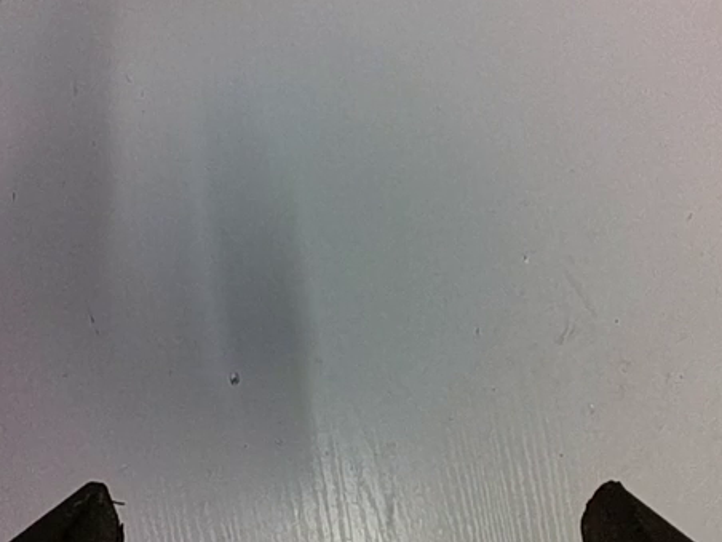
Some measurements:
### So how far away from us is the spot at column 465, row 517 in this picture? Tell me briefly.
Estimated at 22.7 centimeters.

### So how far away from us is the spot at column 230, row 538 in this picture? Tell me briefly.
Estimated at 20.0 centimeters.

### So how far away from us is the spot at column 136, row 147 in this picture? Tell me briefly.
Estimated at 21.7 centimeters.

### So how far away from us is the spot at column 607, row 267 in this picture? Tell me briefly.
Estimated at 27.0 centimeters.

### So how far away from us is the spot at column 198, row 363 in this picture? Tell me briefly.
Estimated at 21.0 centimeters.

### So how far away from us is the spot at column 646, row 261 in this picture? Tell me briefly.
Estimated at 27.9 centimeters.

